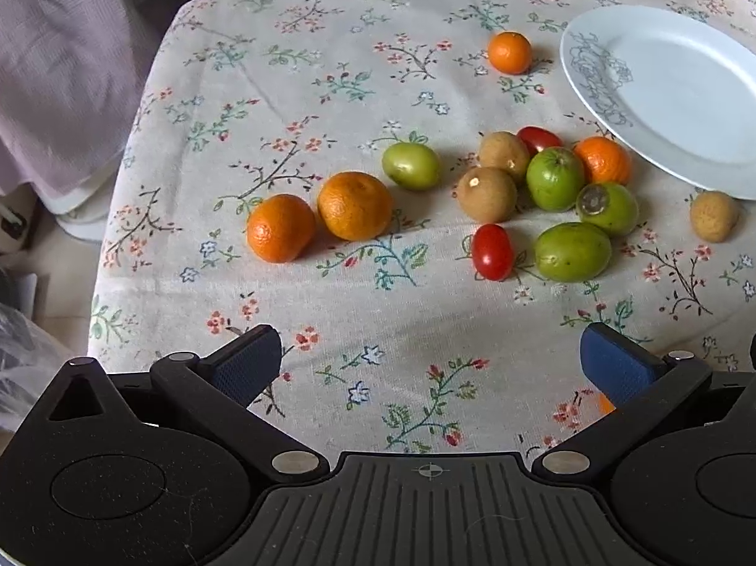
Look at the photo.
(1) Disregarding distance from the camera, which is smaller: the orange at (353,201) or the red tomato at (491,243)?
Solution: the red tomato
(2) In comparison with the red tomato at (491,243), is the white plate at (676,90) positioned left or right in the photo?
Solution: right
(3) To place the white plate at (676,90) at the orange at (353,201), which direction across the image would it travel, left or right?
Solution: left
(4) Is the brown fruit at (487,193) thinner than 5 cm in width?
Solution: yes
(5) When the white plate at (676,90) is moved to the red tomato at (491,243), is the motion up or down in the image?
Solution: down
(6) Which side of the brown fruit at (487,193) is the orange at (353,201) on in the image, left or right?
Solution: left
